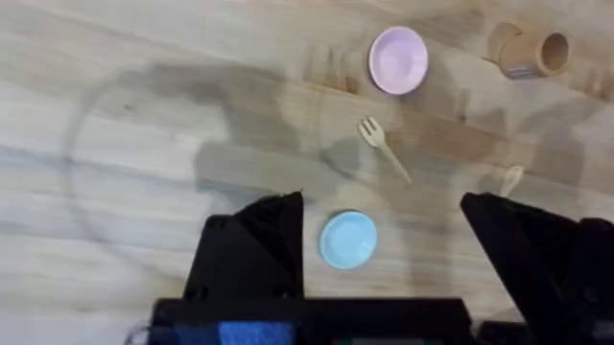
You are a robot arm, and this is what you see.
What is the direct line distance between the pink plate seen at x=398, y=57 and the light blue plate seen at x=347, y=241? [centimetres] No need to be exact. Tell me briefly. approx 24 cm
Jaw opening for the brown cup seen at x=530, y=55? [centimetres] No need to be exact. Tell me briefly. About 5 cm, judging by the image.
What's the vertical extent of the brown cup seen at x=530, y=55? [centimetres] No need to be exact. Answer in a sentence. It stands 6 cm high.
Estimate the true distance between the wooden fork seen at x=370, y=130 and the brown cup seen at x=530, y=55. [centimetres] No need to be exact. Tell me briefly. Close to 22 cm.
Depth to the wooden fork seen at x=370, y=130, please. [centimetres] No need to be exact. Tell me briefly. Depth: 44 cm.
